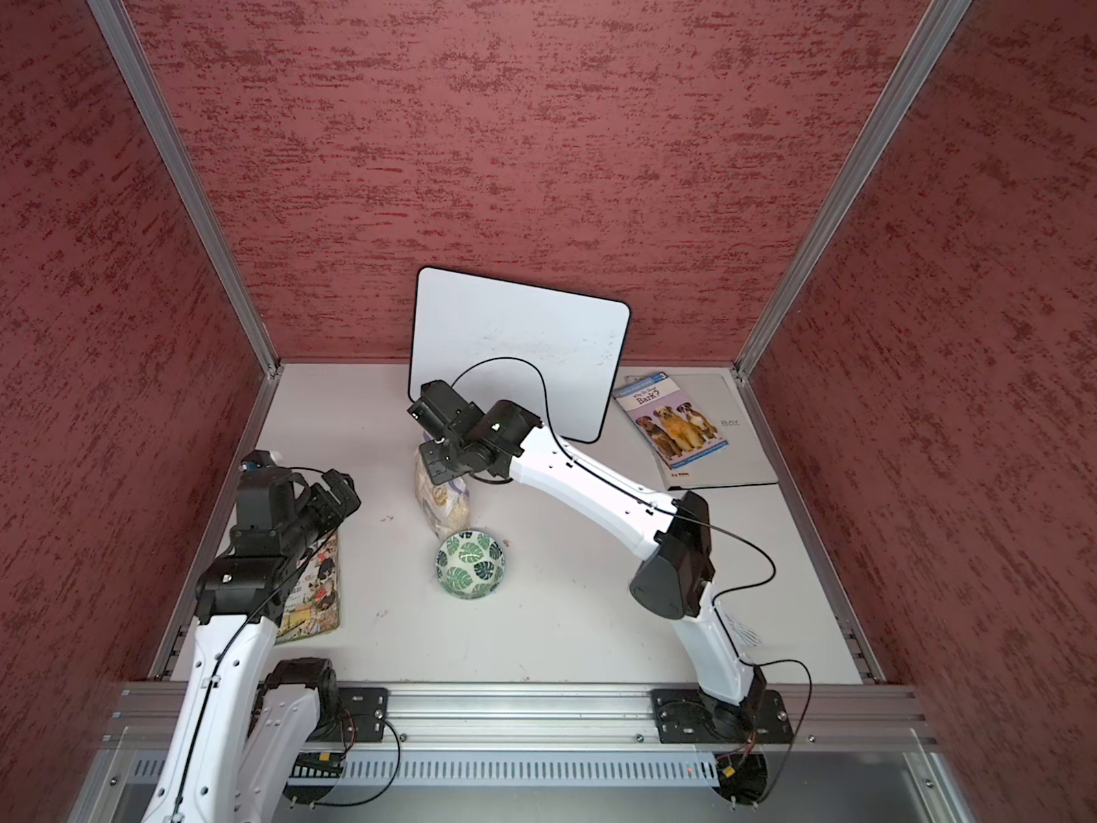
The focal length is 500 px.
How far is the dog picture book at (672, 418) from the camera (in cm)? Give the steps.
Edges: (643, 380), (700, 456)
Physical span ~ 21.4 cm
Apparent span = sqrt((700 - 643)**2 + (456 - 380)**2) = 95 px
Distance = focal length * physical span / apparent span = 500 * 21.4 / 95 = 112.6 cm
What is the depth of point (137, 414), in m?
0.796
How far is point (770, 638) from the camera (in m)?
0.828
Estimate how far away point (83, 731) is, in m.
0.698
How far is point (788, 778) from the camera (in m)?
0.705
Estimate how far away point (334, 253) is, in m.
1.040
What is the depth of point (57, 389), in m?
0.649
